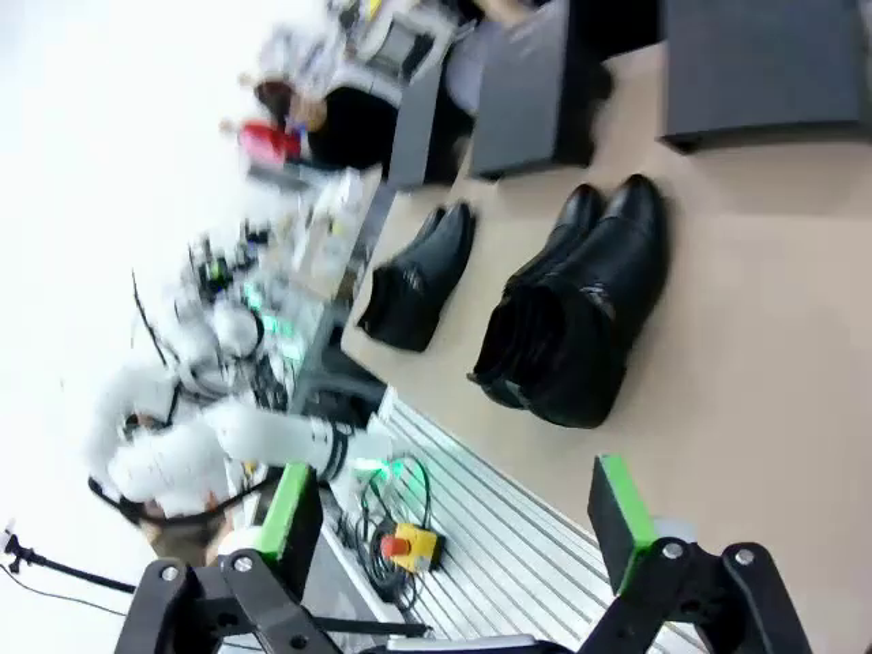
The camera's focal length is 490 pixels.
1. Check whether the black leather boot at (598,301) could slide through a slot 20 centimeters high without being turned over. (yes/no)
yes
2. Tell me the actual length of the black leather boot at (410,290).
24.8 centimeters
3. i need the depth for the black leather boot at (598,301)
42.5 centimeters
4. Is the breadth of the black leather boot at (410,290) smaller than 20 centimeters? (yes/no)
yes
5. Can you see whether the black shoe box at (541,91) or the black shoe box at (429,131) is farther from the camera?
the black shoe box at (429,131)
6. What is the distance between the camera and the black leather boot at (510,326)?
50.5 centimeters
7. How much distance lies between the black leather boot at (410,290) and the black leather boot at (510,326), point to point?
31.1 centimeters
